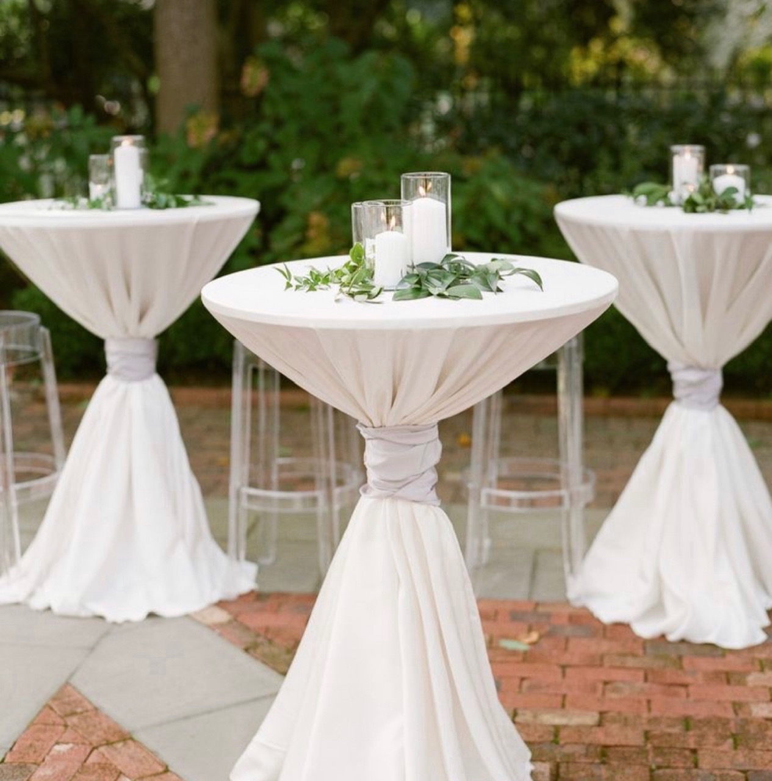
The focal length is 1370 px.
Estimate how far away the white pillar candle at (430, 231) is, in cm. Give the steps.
Endpoints: (427, 197), (430, 262)
Real size ~ 15.3 cm
Apparent size = sqrt((430 - 427)**2 + (262 - 197)**2) = 65 px
Distance = focal length * real size / apparent size = 1370 * 15.3 / 65 = 322.5 cm
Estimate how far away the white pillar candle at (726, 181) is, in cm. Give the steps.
Endpoints: (710, 175), (749, 175)
Real size ~ 12.4 cm
Apparent size = 749 - 710 = 39 px
Distance = focal length * real size / apparent size = 1370 * 12.4 / 39 = 435.6 cm
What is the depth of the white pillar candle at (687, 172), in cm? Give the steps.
Endpoints: (688, 150), (688, 192)
Real size ~ 14.3 cm
Apparent size = 192 - 150 = 42 px
Distance = focal length * real size / apparent size = 1370 * 14.3 / 42 = 466.5 cm
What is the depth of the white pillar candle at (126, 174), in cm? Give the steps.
Endpoints: (126, 139), (131, 209)
Real size ~ 23.3 cm
Apparent size = sqrt((131 - 126)**2 + (209 - 139)**2) = 70 px
Distance = focal length * real size / apparent size = 1370 * 23.3 / 70 = 456.0 cm
